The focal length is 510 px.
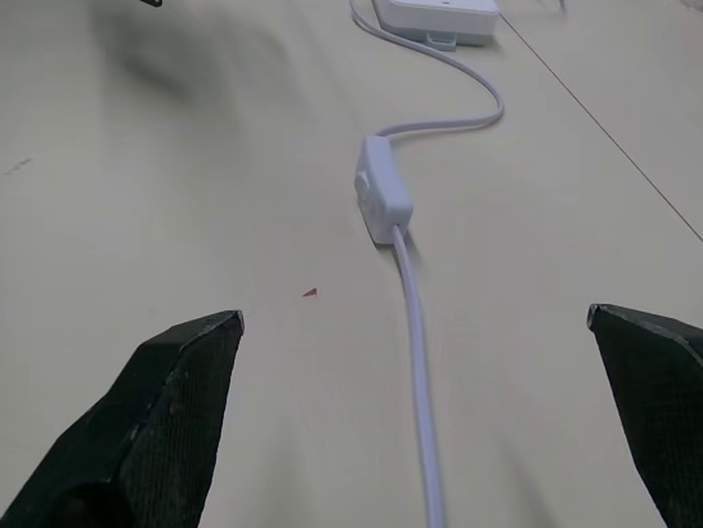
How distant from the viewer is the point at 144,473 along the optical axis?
6.1 centimetres

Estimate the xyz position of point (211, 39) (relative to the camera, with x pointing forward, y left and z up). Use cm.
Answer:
(34.0, 9.2, 14.8)

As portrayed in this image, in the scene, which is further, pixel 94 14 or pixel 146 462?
pixel 94 14

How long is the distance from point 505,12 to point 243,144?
0.311 metres

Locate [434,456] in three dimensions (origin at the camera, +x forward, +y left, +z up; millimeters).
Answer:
(177, -29, -68)

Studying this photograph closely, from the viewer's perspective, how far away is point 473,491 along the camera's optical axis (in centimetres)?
17.2

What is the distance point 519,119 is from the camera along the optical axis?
0.340 meters

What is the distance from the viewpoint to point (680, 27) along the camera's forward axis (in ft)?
1.638

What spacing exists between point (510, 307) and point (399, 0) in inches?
10.06

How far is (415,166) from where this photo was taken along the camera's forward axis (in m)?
0.286

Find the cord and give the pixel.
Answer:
[421,420]

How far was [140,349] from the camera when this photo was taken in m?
0.077

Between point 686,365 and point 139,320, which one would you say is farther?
point 139,320

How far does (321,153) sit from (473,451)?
0.568 feet

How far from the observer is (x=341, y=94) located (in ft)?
1.059

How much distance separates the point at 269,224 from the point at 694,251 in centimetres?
23.6

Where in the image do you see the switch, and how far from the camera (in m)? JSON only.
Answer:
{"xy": [383, 192], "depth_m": 0.231}

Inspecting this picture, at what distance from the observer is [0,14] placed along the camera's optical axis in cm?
30.9

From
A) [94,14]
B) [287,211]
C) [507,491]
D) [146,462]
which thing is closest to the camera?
[146,462]
